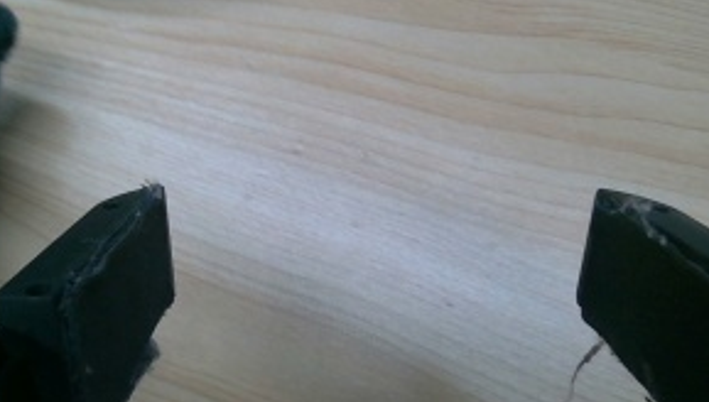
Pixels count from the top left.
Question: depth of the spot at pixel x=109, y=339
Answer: about 7.2 cm

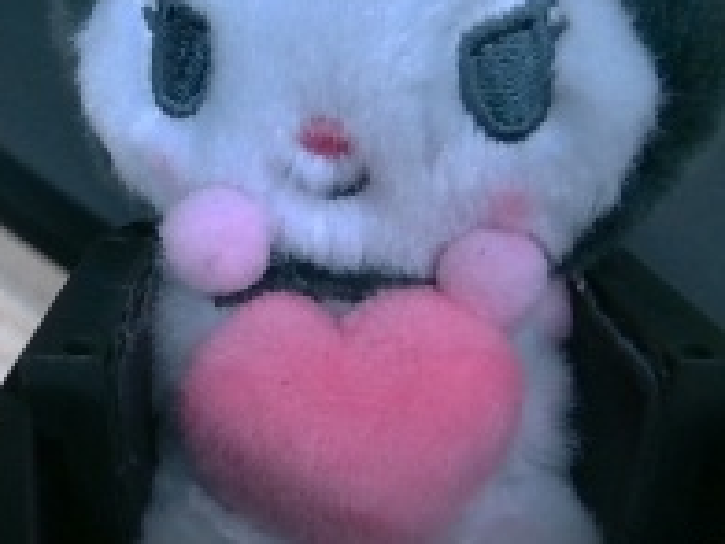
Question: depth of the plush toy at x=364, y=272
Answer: about 6.8 cm

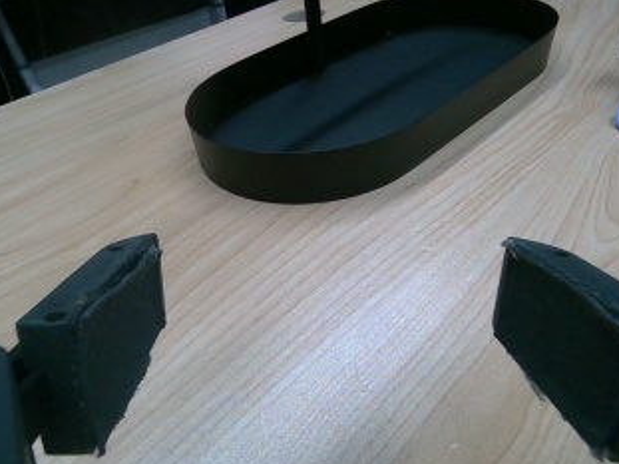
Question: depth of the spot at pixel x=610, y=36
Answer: about 35.3 cm

